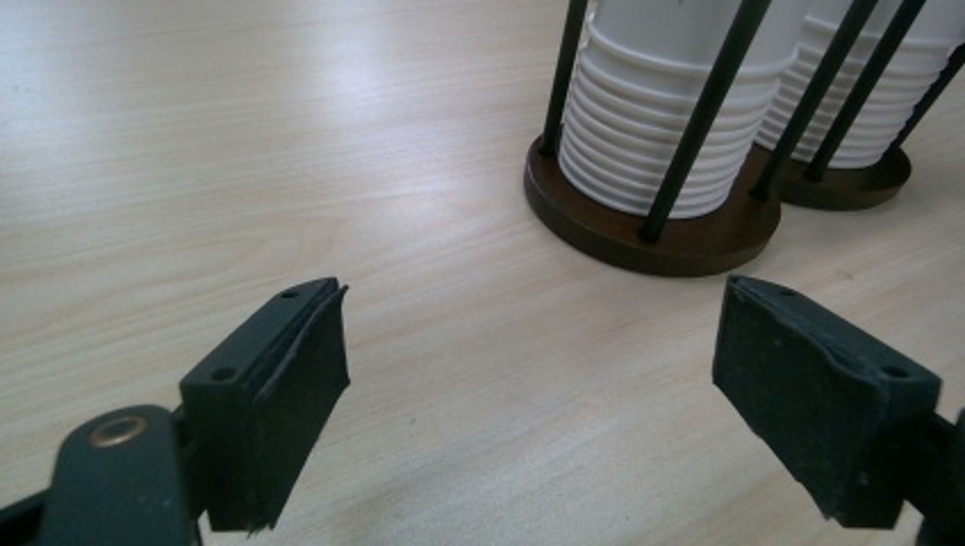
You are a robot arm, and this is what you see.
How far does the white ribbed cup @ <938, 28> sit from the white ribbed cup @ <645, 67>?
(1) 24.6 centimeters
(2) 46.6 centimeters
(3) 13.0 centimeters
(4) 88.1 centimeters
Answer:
3
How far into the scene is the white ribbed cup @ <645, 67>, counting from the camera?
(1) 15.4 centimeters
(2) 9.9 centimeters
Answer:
1
